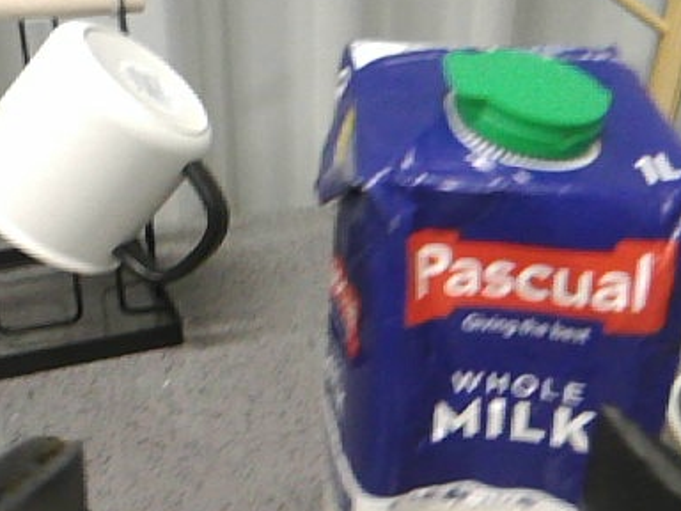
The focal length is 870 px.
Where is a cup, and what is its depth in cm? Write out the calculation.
Pixel: (94, 133)
Endpoints: (10, 88), (210, 254)
Apparent size = √((210 - 10)² + (254 - 88)²) = 260 px
True size ≈ 11.5 cm
Depth = focal length × true size / apparent size = 870 × 11.5 / 260 = 38.5 cm
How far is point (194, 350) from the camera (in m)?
0.47
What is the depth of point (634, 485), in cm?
9.8
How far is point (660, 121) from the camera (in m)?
0.19
